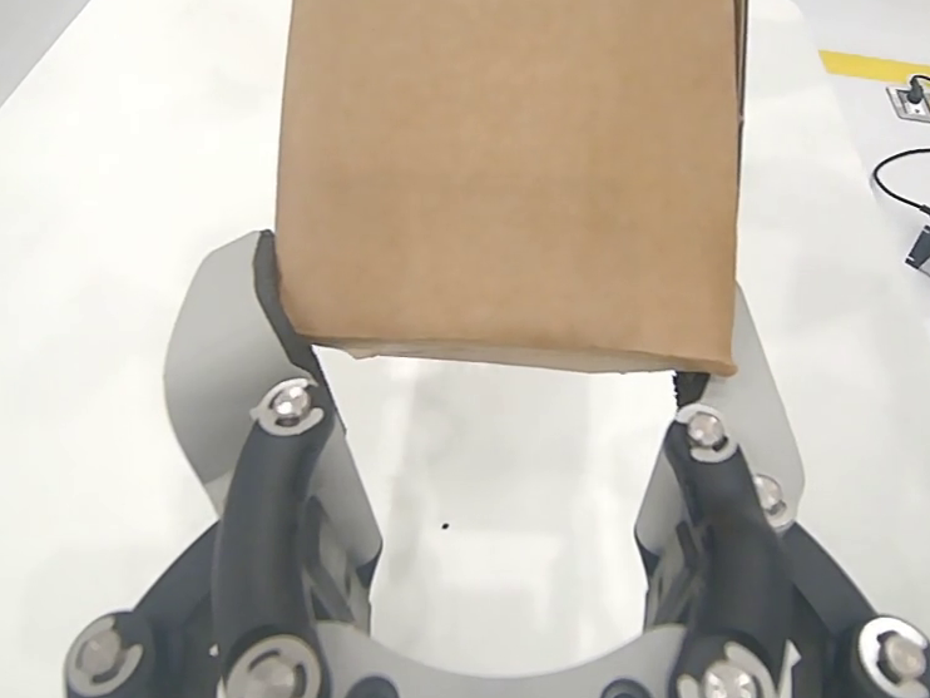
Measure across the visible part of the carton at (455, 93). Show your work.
True size ≈ 8.1 cm
Endpoints: (284, 86), (741, 107)
Size in the image = √((741 - 284)² + (107 - 86)²) = 457 px
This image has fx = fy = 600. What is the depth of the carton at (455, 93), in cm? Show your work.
Distance = focal length · true size / size in the image = 600 · 8.1 / 457 = 10.6 cm
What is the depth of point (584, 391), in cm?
31.0
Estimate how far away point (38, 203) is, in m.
0.339
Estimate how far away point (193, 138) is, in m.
0.380
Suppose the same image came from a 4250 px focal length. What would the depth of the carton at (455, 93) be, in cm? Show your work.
Distance = focal length · true size / size in the image = 4250 · 8.1 / 457 = 75.3 cm
